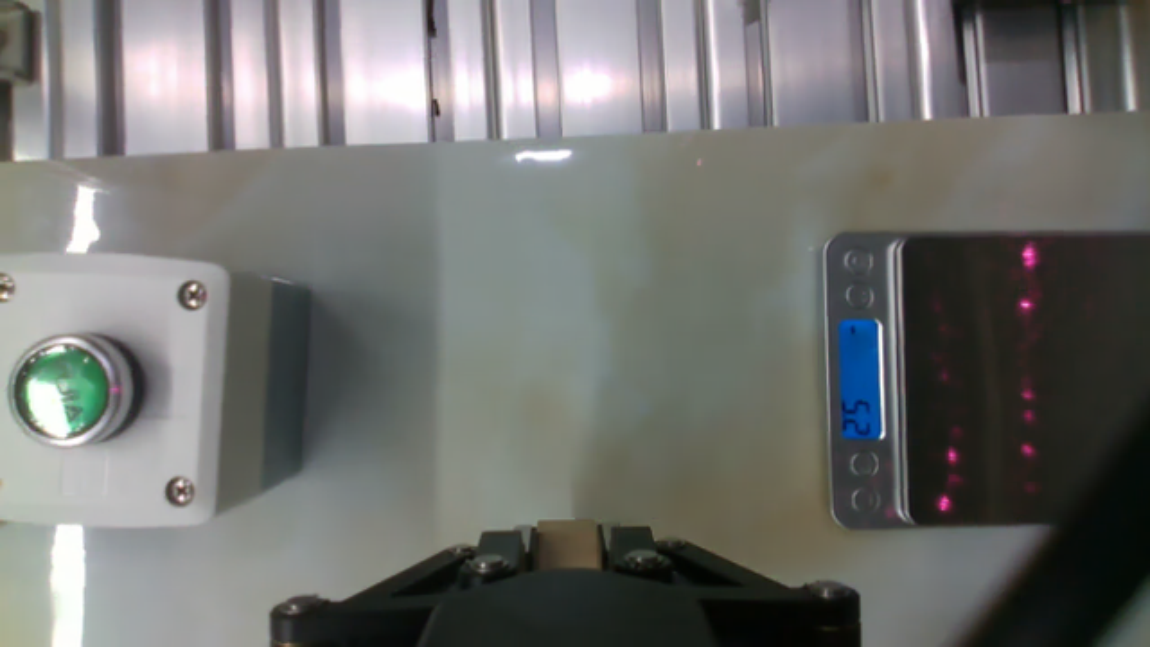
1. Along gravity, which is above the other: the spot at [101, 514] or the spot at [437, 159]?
spot at [101, 514]
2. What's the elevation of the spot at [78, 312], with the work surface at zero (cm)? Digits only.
7.3
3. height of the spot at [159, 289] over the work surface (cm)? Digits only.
7.2
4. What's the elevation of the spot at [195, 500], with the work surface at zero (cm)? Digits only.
6.9
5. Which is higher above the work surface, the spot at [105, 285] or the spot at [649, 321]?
spot at [105, 285]
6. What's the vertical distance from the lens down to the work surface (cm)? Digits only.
29.4
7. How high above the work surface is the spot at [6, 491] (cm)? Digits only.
7.4
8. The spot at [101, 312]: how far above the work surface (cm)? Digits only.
7.3
